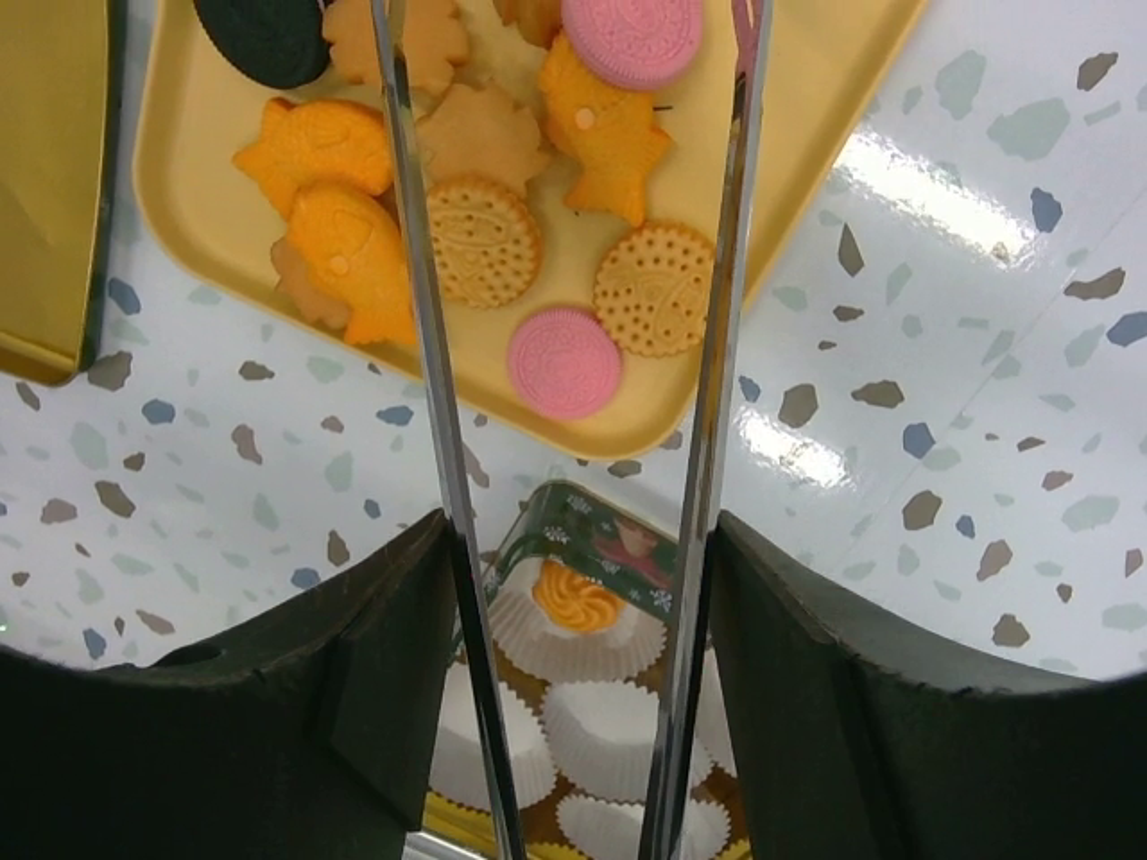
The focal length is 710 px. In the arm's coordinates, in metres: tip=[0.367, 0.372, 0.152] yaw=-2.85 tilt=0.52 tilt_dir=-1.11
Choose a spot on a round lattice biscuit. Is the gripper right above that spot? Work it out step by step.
Round lattice biscuit: pixel (651, 291)
Spot straight below the gripper: (616, 367)
Offset right in the image ≈ 0.012 m
Offset up in the image ≈ 0.030 m
Image right, in the arm's axes = (cos(yaw), sin(yaw)) = (cos(-2.85), sin(-2.85)) = (-0.958, -0.287)
Image up, in the arm's axes = (-sin(yaw), cos(yaw)) = (0.287, -0.958)
Move = offset right × image right + offset up × image up = 0.012 × (-0.958, -0.287) + 0.030 × (0.287, -0.958) = (-0.003, -0.032) m
New position = tip + move = (0.367, 0.372) + (-0.003, -0.032) = (0.364, 0.340) m
Length of the move = √((-0.003)² + (-0.032)²) = 0.032 m
Lined up (within 0.02 m)? 0.032 ≥ 0.02, so no
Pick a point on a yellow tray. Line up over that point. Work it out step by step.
Yellow tray: pixel (834, 45)
Spot straight below the gripper: (616, 367)
Offset right in the image ≈ 0.068 m
Offset up in the image ≈ 0.108 m
Image right, in the arm's axes = (cos(yaw), sin(yaw)) = (cos(-2.85), sin(-2.85)) = (-0.958, -0.287)
Image up, in the arm's axes = (-sin(yaw), cos(yaw)) = (0.287, -0.958)
Move = offset right × image right + offset up × image up = 0.068 × (-0.958, -0.287) + 0.108 × (0.287, -0.958) = (-0.034, -0.123) m
New position = tip + move = (0.367, 0.372) + (-0.034, -0.123) = (0.333, 0.249) m
Length of the move = √((-0.034)² + (-0.123)²) = 0.128 m
Lined up before moving (within 0.02 m)? 0.128 ≥ 0.02, so no
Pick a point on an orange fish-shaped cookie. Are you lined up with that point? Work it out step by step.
Orange fish-shaped cookie: pixel (344, 233)
Spot straight below the gripper: (616, 367)
Offset right in the image ≈ -0.090 m
Offset up in the image ≈ 0.050 m
Image right, in the arm's axes = (cos(yaw), sin(yaw)) = (cos(-2.85), sin(-2.85)) = (-0.958, -0.287)
Image up, in the arm's axes = (-sin(yaw), cos(yaw)) = (0.287, -0.958)
Move = offset right × image right + offset up × image up = -0.090 × (-0.958, -0.287) + 0.050 × (0.287, -0.958) = (0.101, -0.022) m
New position = tip + move = (0.367, 0.372) + (0.101, -0.022) = (0.468, 0.350) m
Length of the move = √(0.101² + (-0.022)²) = 0.103 m
Lined up (within 0.02 m)? 0.103 ≥ 0.02, so no
